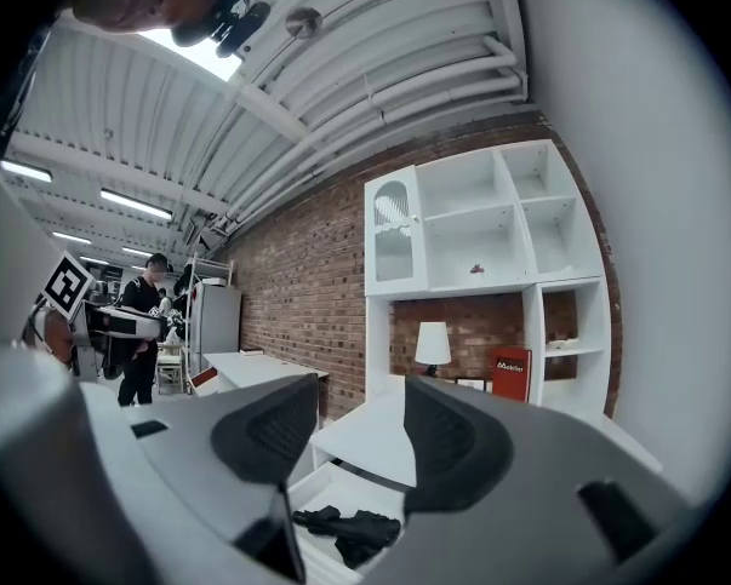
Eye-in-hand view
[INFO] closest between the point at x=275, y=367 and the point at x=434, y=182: The point at x=434, y=182.
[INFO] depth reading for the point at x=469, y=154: 0.683 metres.
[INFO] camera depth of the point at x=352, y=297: 1.311 metres.
